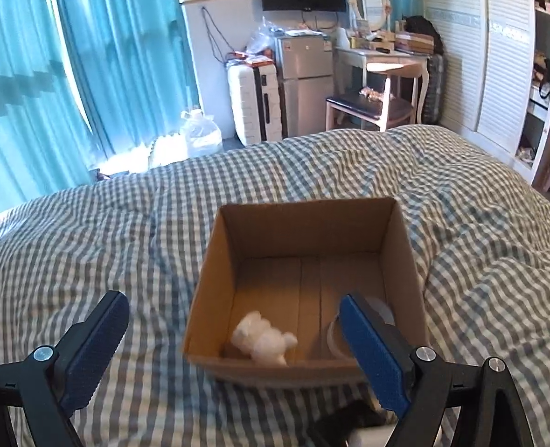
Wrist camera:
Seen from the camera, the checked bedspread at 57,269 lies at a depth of 33.9 cm.
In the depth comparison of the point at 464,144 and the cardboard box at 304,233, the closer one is the cardboard box at 304,233.
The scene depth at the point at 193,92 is 203.3 cm.
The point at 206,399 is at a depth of 26.8 cm.
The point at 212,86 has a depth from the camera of 199.4 cm.
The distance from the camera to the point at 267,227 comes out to 36.1 cm.
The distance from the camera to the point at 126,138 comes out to 203.7 cm.
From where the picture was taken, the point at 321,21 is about 189.3 cm away.
